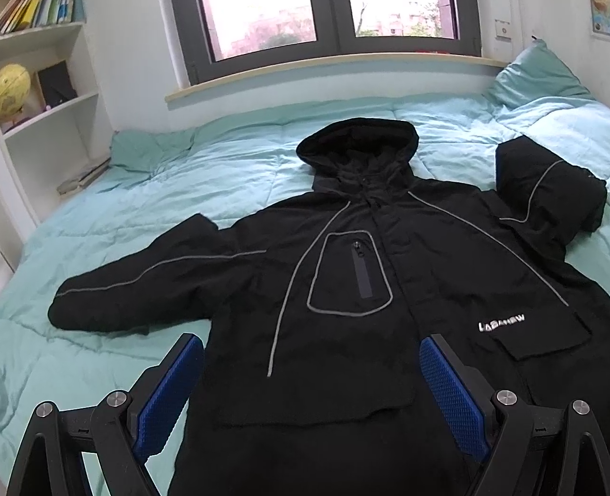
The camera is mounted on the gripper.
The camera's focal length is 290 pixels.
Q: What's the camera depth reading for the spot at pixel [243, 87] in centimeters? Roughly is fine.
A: Its depth is about 95 cm.
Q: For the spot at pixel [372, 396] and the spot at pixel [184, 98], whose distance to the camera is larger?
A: The spot at pixel [184, 98] is further.
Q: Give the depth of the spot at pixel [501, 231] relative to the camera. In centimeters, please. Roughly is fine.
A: Approximately 37 cm.
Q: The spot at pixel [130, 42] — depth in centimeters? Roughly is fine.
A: That's 83 cm.
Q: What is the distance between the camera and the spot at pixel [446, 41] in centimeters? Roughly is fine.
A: It's about 83 cm away.
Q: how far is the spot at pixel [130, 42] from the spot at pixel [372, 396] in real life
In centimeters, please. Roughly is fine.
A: Approximately 140 cm.
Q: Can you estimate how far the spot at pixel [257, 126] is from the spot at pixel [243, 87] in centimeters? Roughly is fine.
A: approx 17 cm
